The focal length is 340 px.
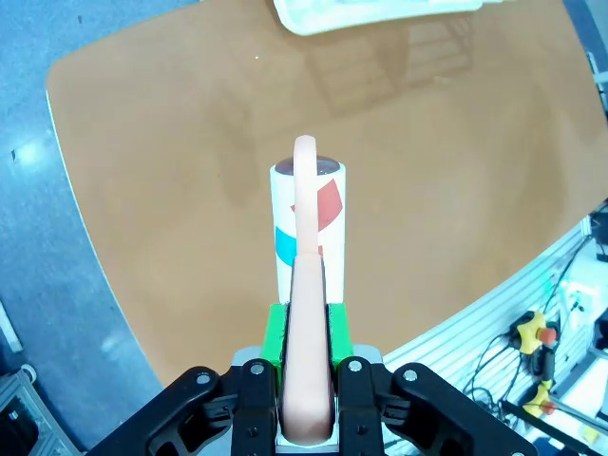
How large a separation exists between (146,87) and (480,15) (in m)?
0.61

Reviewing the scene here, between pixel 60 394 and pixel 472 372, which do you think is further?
pixel 60 394

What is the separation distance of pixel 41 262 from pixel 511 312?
1518 millimetres

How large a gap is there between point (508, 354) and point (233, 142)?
2.533 ft

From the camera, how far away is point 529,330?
2.148 ft

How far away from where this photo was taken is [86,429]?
1.11 metres

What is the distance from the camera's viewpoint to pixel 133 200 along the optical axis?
0.40 meters

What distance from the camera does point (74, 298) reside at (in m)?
1.08

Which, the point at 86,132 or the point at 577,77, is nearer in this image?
the point at 86,132

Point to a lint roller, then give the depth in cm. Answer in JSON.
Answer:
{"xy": [308, 223], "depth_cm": 15.6}

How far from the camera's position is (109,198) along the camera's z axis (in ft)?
1.29

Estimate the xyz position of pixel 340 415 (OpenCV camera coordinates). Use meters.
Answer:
(0.010, 0.050, 0.085)

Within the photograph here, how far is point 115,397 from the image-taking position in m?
1.14

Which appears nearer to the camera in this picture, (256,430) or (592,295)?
(256,430)

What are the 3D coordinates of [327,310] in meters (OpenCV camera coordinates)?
(0.010, 0.032, 0.139)

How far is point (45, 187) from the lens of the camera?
102.0cm

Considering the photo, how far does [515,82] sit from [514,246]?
0.32m

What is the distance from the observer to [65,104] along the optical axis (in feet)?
1.19
